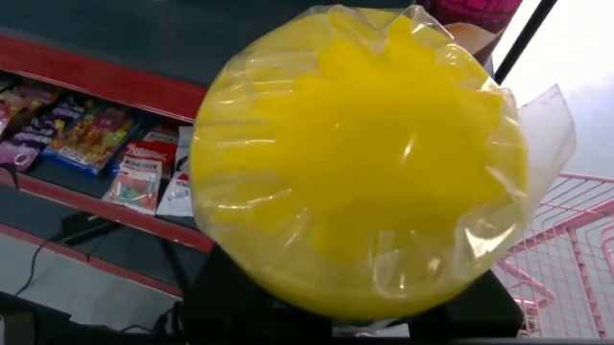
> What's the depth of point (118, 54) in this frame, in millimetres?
334
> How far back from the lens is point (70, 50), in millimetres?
336
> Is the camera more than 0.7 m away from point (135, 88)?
no
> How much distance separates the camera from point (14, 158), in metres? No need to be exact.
0.73
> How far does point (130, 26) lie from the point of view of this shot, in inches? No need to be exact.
15
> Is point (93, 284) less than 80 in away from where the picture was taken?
yes
